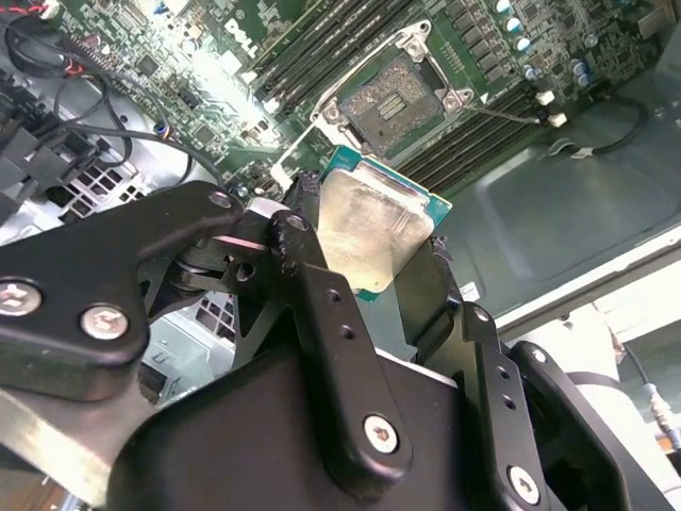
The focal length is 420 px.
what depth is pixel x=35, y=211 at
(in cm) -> 27.2
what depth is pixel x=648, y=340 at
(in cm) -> 47.1
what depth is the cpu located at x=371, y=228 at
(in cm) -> 14.6
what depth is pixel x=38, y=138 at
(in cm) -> 24.8
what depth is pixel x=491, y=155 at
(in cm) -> 32.3
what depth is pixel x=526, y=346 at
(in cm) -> 11.4
